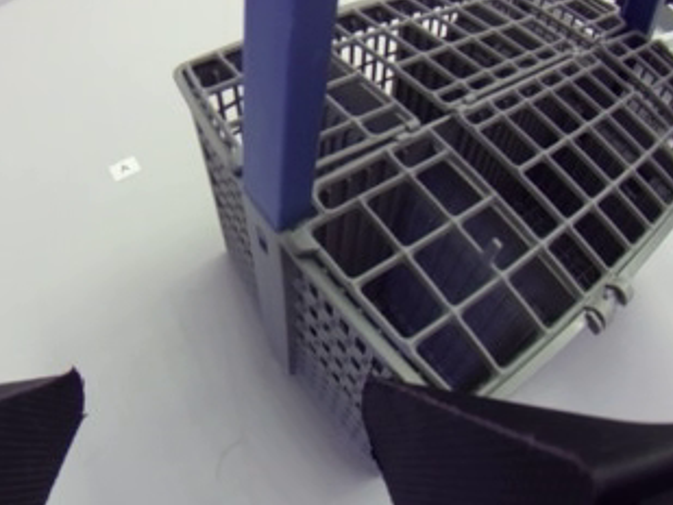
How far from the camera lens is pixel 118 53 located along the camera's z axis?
0.360m

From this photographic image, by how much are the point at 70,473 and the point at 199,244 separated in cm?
13.9

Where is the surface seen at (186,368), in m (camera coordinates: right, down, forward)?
(-0.071, 0.056, 0.223)

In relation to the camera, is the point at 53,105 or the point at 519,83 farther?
the point at 53,105

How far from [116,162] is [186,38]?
14.6 cm

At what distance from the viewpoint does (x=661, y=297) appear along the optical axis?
263mm

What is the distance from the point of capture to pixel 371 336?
0.128 m

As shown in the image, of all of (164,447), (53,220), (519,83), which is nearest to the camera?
(519,83)

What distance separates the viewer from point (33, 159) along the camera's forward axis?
11.47 inches

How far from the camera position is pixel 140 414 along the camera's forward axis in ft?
0.686

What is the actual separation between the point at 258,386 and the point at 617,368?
194 mm

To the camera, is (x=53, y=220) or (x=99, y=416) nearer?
(x=99, y=416)

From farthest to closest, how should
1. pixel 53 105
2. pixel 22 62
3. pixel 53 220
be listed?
pixel 22 62, pixel 53 105, pixel 53 220

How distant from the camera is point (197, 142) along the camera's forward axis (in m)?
0.303

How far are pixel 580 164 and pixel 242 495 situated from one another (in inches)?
7.38

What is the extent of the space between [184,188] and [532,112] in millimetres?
201

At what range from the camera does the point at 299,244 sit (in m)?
0.133

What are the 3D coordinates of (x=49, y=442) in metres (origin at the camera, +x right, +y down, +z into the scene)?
(-0.053, 0.037, 0.077)

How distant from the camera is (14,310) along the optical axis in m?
0.231

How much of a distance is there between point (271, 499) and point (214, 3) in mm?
407

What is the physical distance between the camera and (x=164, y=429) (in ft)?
0.677

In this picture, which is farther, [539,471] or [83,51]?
[83,51]

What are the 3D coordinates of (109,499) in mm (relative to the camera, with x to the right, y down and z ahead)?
(-97, 113, 185)
